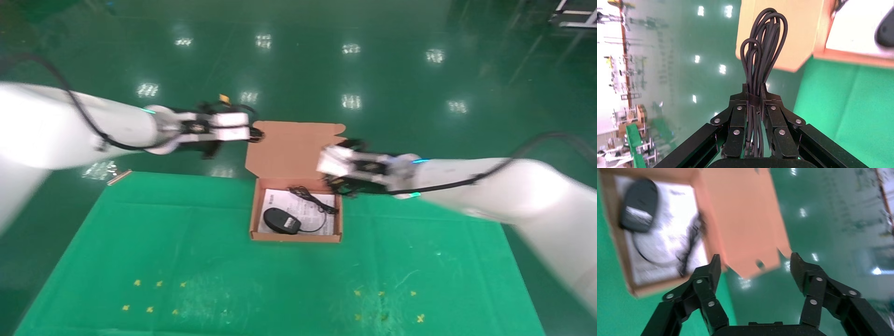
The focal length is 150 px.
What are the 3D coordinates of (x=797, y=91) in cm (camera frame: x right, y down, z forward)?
(11.9, 1.3, 34.8)

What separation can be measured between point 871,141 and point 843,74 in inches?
4.89

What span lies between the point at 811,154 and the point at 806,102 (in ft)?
0.855

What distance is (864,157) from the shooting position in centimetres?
26.9

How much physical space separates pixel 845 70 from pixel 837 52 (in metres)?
0.036

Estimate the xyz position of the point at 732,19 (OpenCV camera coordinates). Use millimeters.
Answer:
(-43, -210, 485)

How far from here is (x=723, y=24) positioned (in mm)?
516

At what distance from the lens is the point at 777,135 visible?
9.0 cm

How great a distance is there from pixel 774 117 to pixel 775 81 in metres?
0.289

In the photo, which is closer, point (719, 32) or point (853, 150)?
point (853, 150)

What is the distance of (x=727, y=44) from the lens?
0.512 metres

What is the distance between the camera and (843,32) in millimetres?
278

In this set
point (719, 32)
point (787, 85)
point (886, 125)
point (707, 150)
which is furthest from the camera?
point (719, 32)

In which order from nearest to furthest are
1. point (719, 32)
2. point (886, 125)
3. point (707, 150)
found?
point (707, 150) < point (886, 125) < point (719, 32)

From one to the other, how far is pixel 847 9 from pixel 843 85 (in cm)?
13.8

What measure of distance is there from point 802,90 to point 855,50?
0.403 ft

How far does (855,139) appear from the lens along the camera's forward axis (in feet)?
0.908

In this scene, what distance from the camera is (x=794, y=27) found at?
340 mm

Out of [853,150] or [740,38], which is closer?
[853,150]

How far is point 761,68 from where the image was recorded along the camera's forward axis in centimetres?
15.2

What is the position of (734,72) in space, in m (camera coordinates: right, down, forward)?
(-0.038, -0.043, 0.503)

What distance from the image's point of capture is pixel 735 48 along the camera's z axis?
1.599 feet

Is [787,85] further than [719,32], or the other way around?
[719,32]
